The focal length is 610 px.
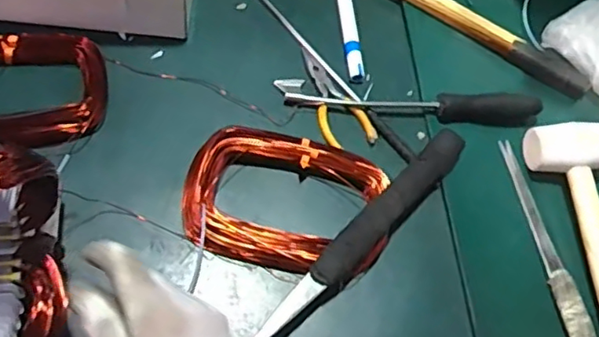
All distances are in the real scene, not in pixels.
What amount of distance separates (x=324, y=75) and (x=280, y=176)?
0.123m

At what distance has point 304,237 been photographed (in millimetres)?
530

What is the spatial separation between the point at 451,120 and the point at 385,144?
0.074m

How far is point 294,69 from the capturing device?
2.013 ft

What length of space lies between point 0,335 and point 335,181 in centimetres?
30.4

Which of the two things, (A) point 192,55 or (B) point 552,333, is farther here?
(A) point 192,55

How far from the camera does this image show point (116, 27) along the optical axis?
0.600m

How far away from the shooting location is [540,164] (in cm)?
57.2

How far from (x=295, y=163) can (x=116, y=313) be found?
0.786 feet

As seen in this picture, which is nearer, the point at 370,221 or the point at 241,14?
the point at 370,221

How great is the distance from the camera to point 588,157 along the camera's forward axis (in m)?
0.569

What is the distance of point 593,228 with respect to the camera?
562mm

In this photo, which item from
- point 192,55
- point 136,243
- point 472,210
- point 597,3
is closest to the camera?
point 136,243

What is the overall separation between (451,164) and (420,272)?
106mm

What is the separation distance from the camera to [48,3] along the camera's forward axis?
0.581 metres

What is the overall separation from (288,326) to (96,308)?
0.563 feet

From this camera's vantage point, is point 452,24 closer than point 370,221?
No

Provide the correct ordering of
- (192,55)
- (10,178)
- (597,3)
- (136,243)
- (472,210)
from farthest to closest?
1. (597,3)
2. (192,55)
3. (472,210)
4. (136,243)
5. (10,178)

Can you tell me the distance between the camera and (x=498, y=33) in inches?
25.72

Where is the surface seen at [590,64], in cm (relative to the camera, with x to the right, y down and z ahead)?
(31.0, -11.1, 65.3)

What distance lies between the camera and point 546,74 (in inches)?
25.44

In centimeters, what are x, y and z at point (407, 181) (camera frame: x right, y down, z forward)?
(9.4, 1.2, 53.5)

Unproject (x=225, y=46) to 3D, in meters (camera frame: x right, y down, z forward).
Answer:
(-0.077, -0.127, 0.628)
